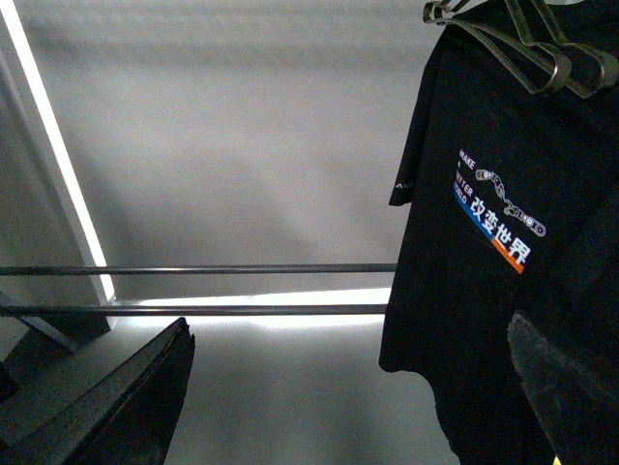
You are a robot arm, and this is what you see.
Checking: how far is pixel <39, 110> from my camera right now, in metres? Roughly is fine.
Roughly 1.27 metres from the viewpoint.
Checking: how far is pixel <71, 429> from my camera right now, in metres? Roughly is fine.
Roughly 0.06 metres from the viewpoint.
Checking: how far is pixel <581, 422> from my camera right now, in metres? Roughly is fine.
Roughly 0.07 metres from the viewpoint.
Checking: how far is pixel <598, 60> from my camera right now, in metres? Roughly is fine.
Roughly 0.30 metres from the viewpoint.
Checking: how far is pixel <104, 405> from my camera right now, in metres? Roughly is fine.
Roughly 0.07 metres from the viewpoint.
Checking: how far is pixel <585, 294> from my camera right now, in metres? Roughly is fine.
Roughly 0.37 metres from the viewpoint.
